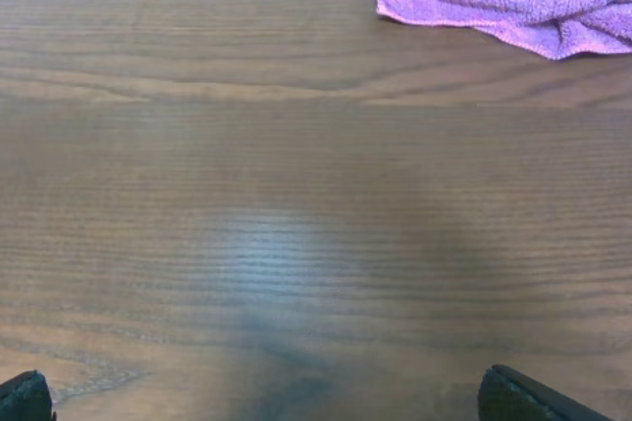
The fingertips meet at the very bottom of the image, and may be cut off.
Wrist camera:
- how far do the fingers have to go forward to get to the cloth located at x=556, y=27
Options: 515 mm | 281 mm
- 281 mm
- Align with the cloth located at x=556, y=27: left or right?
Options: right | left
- right
